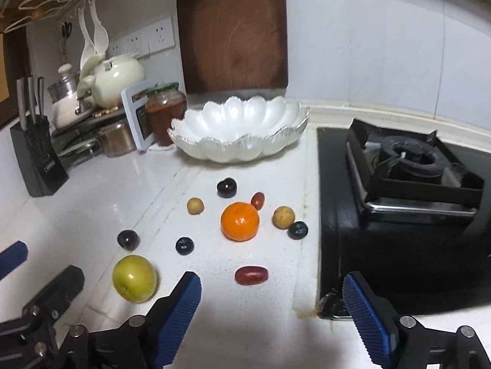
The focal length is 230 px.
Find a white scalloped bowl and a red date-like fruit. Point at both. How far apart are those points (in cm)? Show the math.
White scalloped bowl: pixel (208, 147), depth ≈ 34.1 cm
Red date-like fruit: pixel (252, 275), depth ≈ 21.3 cm
Offset across the image ≈ 17.8 cm
Depth offset = 34.1 - 21.3 = 12.8 cm
Distance = √(offset across the image² + depth offset²) = √(17.8² + 12.8²) = 21.9 cm
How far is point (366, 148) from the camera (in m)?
0.407
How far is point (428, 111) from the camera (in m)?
0.475
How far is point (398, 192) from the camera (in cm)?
25.9
